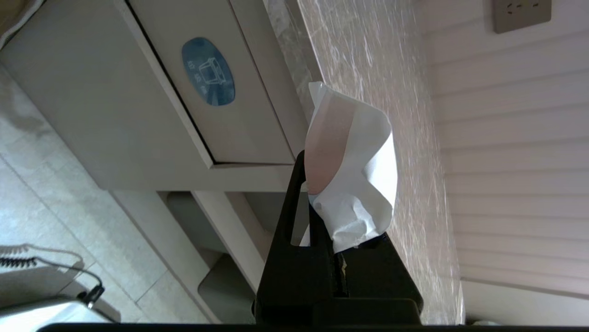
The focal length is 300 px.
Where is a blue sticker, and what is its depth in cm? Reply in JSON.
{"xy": [208, 72], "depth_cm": 42.8}
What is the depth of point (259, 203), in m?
0.77
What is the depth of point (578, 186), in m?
0.71
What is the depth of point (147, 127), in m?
0.58
